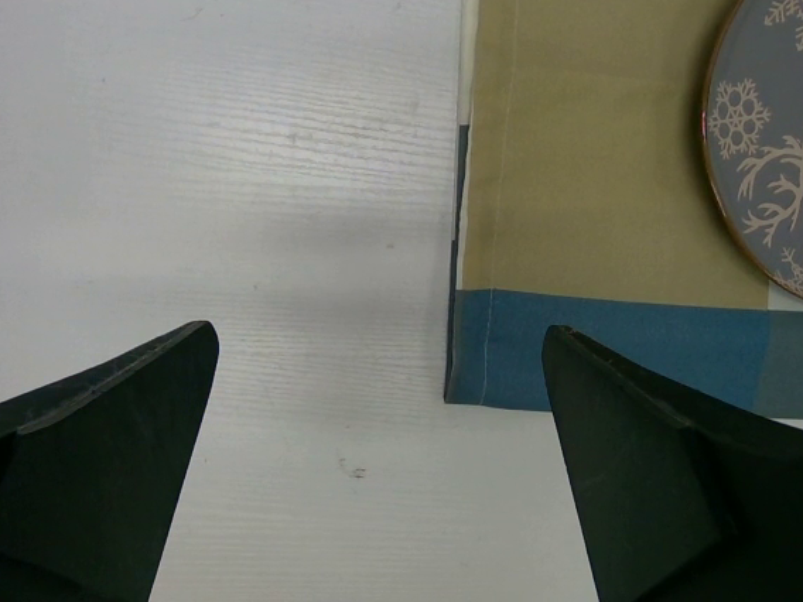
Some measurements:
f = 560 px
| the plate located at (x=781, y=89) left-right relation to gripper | right |
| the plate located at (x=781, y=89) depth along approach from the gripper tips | 180mm |
